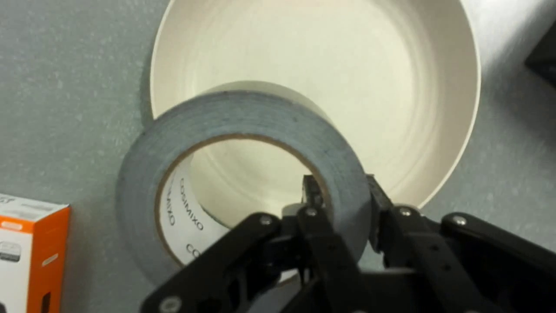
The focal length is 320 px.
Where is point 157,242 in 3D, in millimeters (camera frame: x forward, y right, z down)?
(151, -57, 40)

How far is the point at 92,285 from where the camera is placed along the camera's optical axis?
12.39 inches

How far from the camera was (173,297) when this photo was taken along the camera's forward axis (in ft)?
0.277

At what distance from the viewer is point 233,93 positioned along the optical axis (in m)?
0.130

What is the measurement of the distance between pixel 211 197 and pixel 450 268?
0.694 feet

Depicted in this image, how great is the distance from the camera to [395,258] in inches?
4.57

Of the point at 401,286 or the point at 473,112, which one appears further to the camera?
the point at 473,112

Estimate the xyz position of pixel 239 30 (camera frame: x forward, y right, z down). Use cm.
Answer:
(27.1, -3.4, -10.8)

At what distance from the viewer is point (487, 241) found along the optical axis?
0.106 m

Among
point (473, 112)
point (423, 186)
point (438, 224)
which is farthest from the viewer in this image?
point (423, 186)

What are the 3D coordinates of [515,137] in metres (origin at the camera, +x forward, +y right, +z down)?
(0.273, 0.203, -0.017)

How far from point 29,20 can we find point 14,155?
12.7 centimetres

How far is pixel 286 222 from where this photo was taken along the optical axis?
0.423 feet

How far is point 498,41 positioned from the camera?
263 mm

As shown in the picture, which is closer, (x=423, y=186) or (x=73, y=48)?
(x=423, y=186)

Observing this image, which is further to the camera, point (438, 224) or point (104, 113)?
point (104, 113)

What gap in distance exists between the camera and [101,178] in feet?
0.997

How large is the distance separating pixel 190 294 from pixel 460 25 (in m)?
0.257

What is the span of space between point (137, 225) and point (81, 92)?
0.683 ft

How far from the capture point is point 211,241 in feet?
0.600

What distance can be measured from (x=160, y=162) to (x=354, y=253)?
9.8 cm

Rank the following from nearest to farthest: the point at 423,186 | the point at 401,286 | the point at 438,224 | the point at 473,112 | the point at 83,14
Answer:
the point at 401,286 < the point at 438,224 < the point at 473,112 < the point at 423,186 < the point at 83,14

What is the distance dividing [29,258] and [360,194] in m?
0.288
